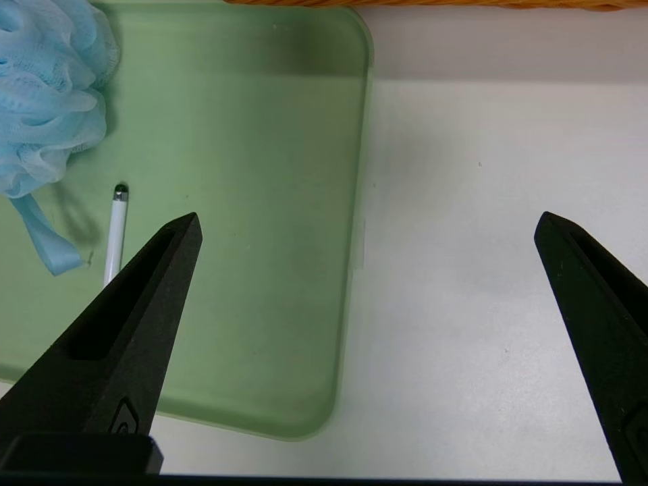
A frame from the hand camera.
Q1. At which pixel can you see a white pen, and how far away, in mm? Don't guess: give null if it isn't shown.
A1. (116,232), 297mm

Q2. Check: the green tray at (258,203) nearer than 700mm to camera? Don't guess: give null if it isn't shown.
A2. yes

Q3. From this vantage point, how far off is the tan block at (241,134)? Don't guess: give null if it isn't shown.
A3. null

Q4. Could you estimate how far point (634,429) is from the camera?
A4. The camera is 76mm from point (634,429).

